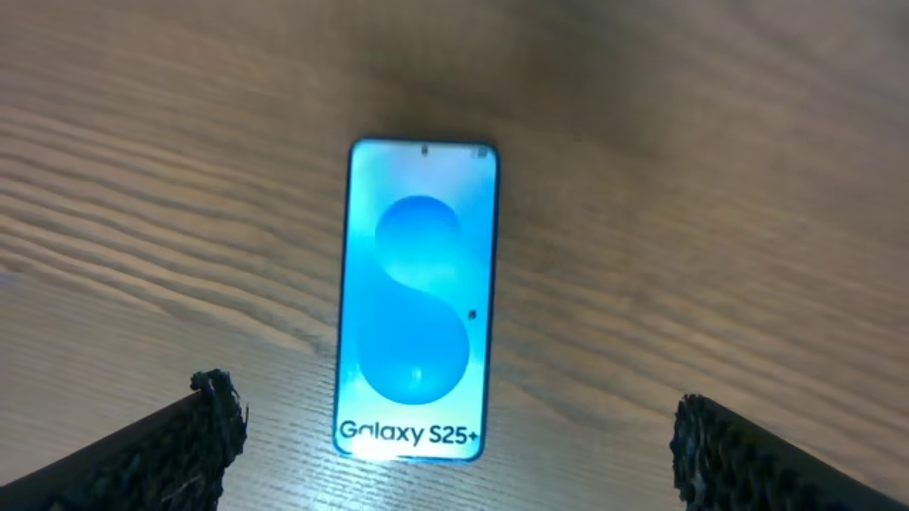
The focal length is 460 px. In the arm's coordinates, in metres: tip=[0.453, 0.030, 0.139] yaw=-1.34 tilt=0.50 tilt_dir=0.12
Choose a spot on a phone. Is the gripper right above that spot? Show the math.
Phone: pixel (415, 321)
Where the gripper would land: (440, 336)
Gap right in the image: about -0.013 m
Gap up in the image: about 0.007 m
Image right, in the arm's axes = (cos(yaw), sin(yaw)) = (cos(-1.34), sin(-1.34)) = (0.229, -0.973)
Image up, in the arm's axes = (-sin(yaw), cos(yaw)) = (0.973, 0.229)
Move = gap right * image right + gap up * image up = -0.013 * (0.229, -0.973) + 0.007 * (0.973, 0.229) = (0.004, 0.014) m
New position = tip + move = (0.453, 0.030) + (0.004, 0.014) = (0.457, 0.044) m
Distance to move = sqrt(0.004^2 + 0.014^2) = 0.015 m
Lined up (within 0.02 m)? 0.015 < 0.02, so yes
